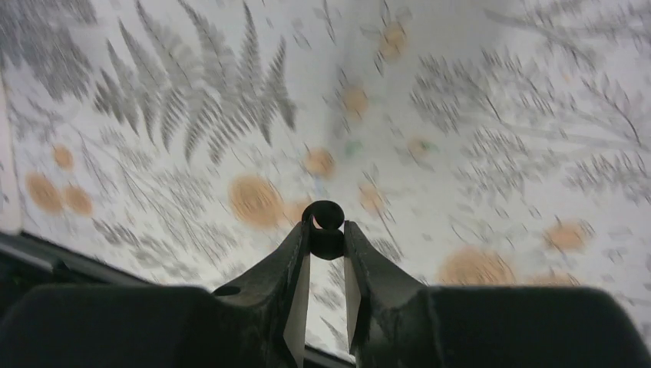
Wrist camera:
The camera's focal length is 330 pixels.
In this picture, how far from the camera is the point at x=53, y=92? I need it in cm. 24.2cm
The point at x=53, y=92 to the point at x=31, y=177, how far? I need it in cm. 9.7cm
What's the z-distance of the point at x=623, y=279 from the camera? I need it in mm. 172mm
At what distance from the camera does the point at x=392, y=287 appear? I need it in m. 0.075m
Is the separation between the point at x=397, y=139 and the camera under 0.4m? yes
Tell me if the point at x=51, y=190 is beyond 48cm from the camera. no
